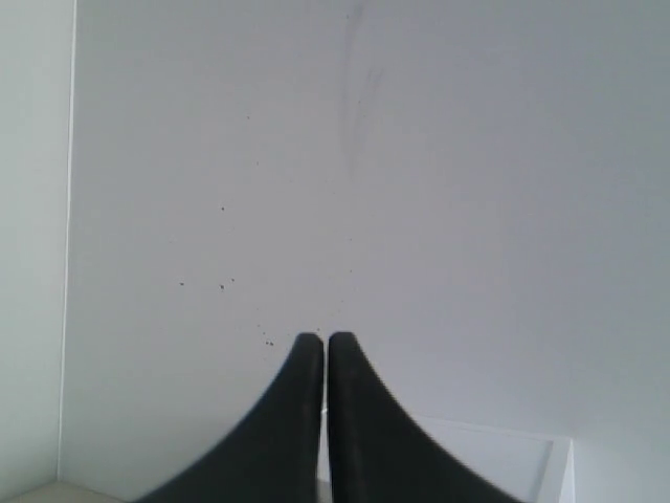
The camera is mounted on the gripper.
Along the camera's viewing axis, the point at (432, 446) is 7.3 cm out.
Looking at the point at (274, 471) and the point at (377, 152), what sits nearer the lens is the point at (274, 471).
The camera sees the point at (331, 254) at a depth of 77.1 cm.
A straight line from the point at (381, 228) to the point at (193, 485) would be 68.3 cm long.
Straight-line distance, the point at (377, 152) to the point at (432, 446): 68.2 cm.
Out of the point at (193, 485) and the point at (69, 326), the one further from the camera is the point at (69, 326).
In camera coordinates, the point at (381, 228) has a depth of 73.9 cm.
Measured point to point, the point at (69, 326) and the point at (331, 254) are 58.3 cm apart.
